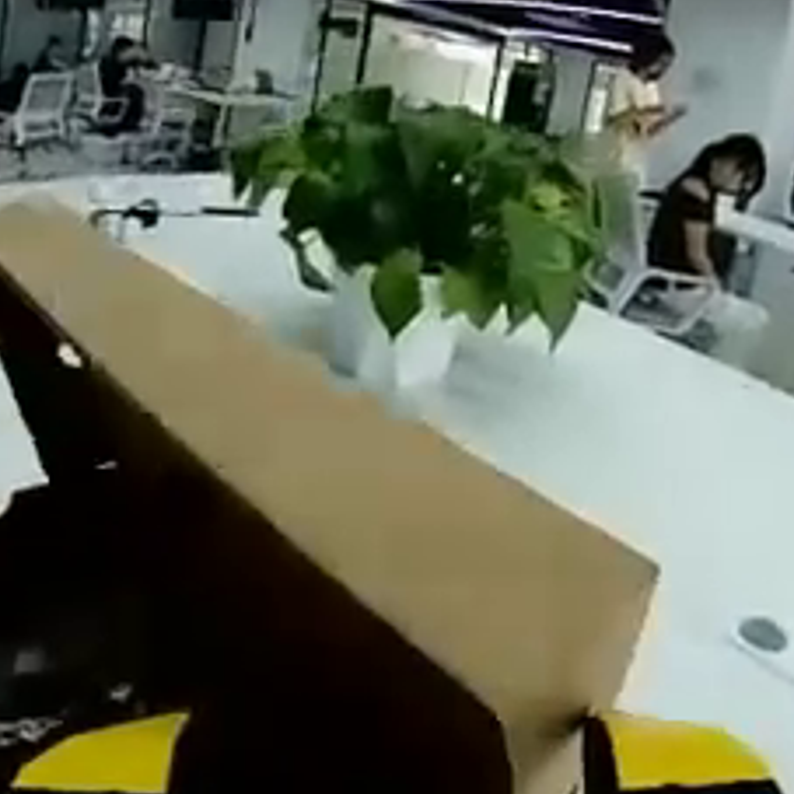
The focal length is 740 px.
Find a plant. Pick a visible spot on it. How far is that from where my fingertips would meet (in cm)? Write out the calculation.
Where the fingertips would meet: at (449, 700), depth ≈ 12.8 cm
Plant: at (459, 201), depth ≈ 63.6 cm
Forward = object depth − fingertip depth = 63.6 − 12.8 = 50.8 cm
Right of the fingertips ≈ 5.2 cm
Down from the fingertips ≈ -23.1 cm
Total distance = √(forward² + right² + down²) = √(50.8² + 5.2² + (-23.1)²) = 56.0 cm
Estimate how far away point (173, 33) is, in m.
5.84
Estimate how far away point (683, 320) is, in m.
2.60
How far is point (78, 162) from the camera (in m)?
4.70
